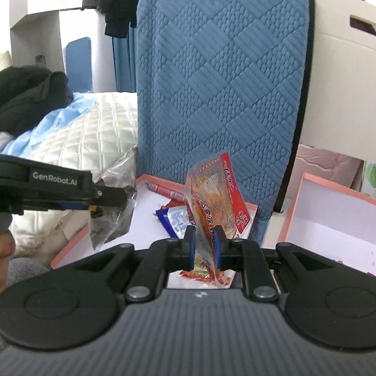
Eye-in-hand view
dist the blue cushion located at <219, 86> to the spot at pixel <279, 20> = 17.3 cm
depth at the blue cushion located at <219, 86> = 37.1 cm
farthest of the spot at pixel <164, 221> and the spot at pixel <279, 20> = the spot at pixel <164, 221>
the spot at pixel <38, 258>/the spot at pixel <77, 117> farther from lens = the spot at pixel <77, 117>
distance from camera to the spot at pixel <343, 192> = 33.8 cm
